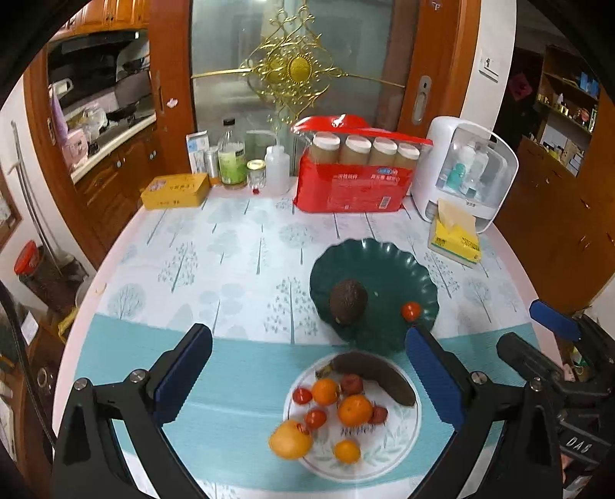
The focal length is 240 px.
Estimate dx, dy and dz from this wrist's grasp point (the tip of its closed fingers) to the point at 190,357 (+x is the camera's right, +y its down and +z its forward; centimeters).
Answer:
(-4.8, 0.6, -4.6)

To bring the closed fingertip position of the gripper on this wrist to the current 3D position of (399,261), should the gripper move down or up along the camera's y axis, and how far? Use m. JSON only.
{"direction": "up", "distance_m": 0.032}

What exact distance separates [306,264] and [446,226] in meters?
0.340

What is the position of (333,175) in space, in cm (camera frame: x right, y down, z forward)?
(5.7, -17.6, 46.9)

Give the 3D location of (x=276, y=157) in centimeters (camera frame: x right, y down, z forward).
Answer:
(-7.3, -25.2, 53.9)

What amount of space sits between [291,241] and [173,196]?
1.109ft

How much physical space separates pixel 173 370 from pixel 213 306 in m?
0.326

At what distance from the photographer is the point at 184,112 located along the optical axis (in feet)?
1.688

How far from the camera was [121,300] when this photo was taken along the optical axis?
355 mm

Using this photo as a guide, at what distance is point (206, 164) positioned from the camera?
58.1 centimetres

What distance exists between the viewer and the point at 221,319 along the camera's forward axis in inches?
14.19

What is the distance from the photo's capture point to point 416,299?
0.403m

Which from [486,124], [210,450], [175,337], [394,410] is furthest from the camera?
[486,124]

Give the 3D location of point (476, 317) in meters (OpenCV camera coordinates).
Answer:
(0.353, 0.119, 0.388)

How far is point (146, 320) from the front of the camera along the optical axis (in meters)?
0.338

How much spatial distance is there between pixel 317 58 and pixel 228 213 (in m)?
0.476

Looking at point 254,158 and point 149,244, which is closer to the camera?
point 149,244

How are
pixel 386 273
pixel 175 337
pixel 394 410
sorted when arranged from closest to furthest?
pixel 394 410 → pixel 175 337 → pixel 386 273

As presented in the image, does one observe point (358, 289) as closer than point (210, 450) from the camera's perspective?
No

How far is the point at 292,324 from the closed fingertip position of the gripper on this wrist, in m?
0.247

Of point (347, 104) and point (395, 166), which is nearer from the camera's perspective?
point (395, 166)

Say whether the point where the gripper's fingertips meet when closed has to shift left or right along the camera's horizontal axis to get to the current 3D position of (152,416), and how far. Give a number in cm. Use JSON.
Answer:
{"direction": "left", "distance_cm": 4.7}

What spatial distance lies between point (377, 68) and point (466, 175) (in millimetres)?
382

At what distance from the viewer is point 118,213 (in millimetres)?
1168

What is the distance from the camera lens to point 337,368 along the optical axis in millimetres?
305

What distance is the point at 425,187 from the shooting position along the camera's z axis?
53.6 centimetres

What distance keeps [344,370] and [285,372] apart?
8.5 centimetres
